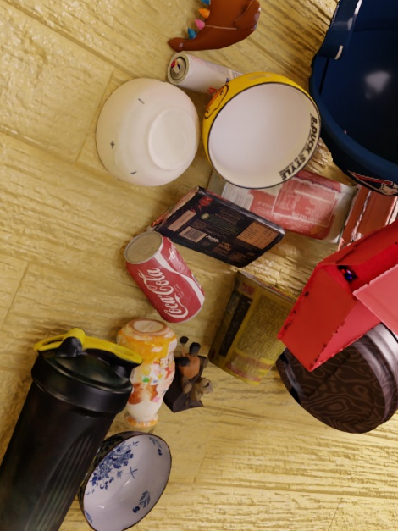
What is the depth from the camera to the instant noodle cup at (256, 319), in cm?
89.3
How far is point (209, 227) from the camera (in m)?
0.828
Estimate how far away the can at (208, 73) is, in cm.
79.0
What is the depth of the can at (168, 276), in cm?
80.1
